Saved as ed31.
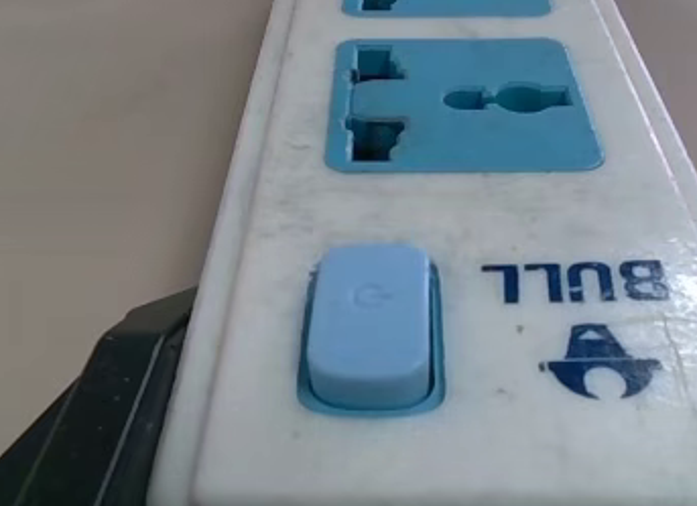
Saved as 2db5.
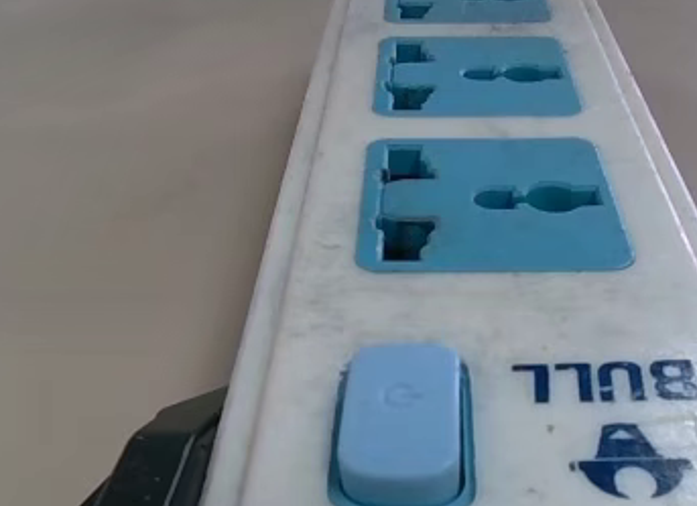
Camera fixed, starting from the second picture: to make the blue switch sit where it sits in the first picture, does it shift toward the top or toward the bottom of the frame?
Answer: toward the top
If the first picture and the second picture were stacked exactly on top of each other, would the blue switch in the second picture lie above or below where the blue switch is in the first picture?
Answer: below
